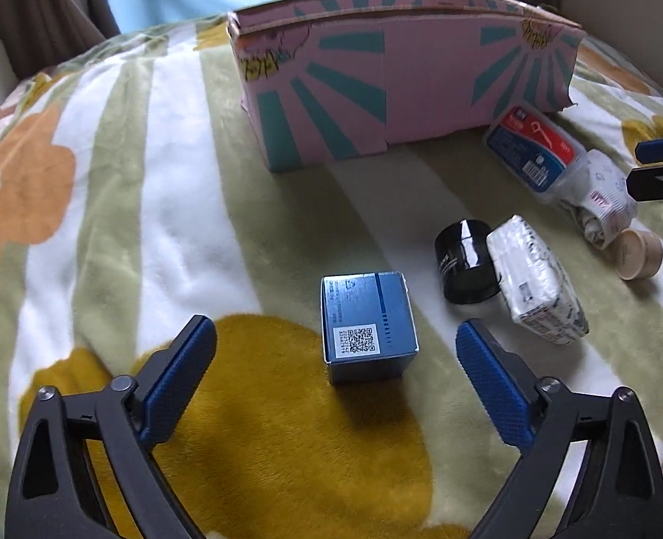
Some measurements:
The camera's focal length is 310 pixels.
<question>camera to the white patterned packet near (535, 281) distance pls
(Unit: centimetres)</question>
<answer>The white patterned packet near (535, 281) sits about 9.9cm away.</answer>
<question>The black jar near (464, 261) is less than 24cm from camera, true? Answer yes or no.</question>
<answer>Yes</answer>
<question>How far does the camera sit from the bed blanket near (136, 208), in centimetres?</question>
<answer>It's about 19.4cm away.</answer>
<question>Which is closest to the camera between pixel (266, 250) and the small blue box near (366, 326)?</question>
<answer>It looks like the small blue box near (366, 326) is nearer.</answer>
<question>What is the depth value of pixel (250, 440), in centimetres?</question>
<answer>Estimated at 11.2cm.</answer>
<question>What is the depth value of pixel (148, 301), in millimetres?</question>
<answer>Somewhere near 153mm.</answer>
